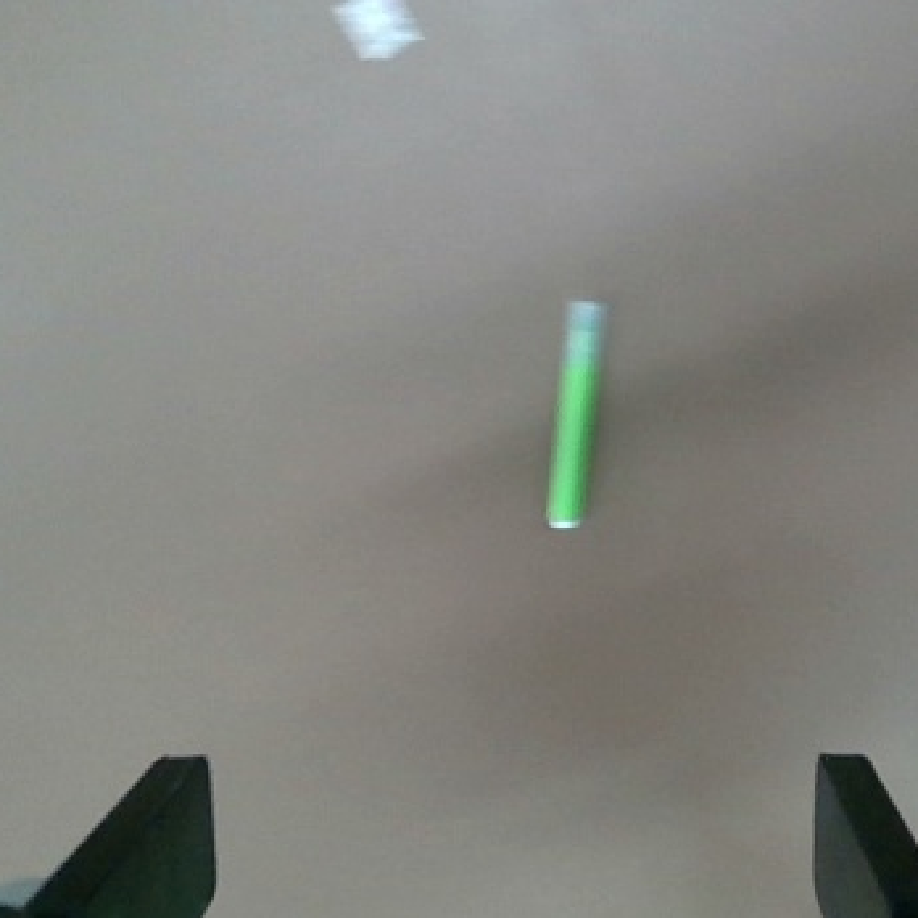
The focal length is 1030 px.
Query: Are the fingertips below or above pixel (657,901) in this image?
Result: above
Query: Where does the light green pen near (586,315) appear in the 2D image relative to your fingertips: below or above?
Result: above
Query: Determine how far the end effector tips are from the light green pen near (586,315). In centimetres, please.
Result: approximately 39.0 cm
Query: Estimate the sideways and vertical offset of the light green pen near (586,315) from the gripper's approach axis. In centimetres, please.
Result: right: 1.3 cm, up: 6.9 cm
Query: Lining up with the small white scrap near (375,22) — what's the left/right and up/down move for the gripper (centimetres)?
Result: left: 9.0 cm, up: 21.2 cm
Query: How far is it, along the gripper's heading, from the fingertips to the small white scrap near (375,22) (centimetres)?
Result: approximately 35.1 cm
